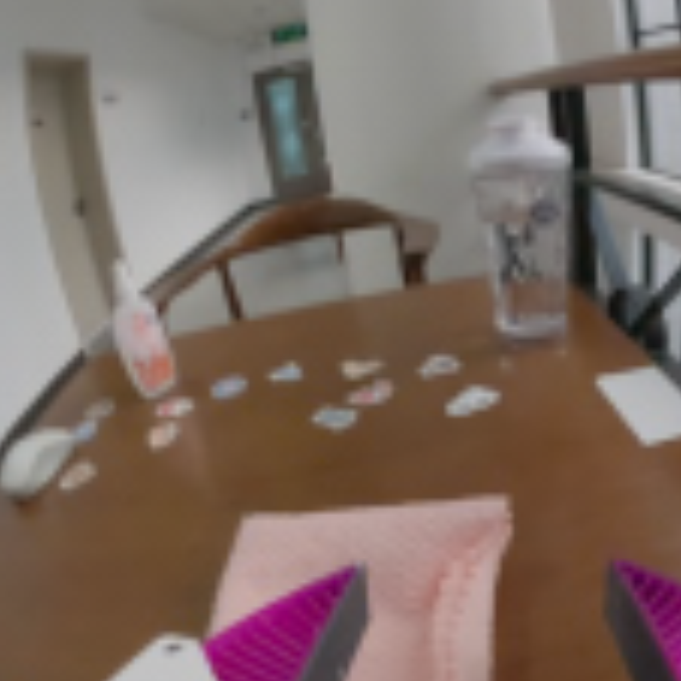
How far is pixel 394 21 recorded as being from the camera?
1.40m

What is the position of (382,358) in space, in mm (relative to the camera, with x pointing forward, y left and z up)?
(529, -42, -18)

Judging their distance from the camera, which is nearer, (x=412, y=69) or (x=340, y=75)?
(x=412, y=69)

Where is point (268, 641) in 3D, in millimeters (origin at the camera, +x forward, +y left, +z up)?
(105, 20, -67)

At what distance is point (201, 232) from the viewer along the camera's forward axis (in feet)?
19.02

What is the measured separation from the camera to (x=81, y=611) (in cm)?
29.4

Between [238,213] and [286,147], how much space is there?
1.29 m

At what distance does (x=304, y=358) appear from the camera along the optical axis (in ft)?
1.88

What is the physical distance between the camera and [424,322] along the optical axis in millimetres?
588

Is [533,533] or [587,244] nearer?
[533,533]

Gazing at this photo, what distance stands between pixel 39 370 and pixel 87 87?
218.0 cm

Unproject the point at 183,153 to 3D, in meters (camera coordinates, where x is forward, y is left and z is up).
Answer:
(5.409, 1.823, 2.028)

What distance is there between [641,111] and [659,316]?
526.3cm

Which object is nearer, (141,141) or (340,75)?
(340,75)

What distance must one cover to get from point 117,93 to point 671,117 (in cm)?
532.9

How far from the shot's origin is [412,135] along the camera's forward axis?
59.72 inches

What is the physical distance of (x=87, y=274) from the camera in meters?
3.75

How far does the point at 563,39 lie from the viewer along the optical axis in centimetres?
539.4

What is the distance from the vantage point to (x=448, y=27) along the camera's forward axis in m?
1.35

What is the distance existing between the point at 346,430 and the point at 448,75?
4.400 feet

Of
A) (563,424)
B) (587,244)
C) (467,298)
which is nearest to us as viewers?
(563,424)

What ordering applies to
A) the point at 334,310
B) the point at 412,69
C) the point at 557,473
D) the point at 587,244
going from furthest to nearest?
the point at 412,69 > the point at 587,244 > the point at 334,310 > the point at 557,473

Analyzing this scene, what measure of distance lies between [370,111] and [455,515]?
1.54 meters
